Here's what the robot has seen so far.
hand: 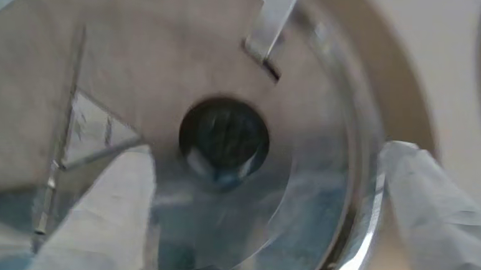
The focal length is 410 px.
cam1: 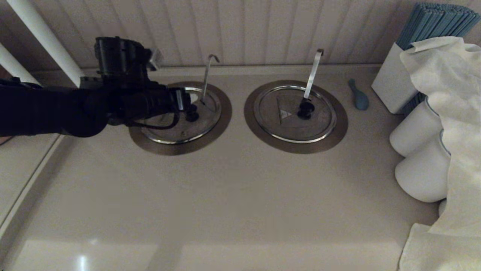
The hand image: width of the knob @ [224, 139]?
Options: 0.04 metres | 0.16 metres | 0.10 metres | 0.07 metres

0.04 metres

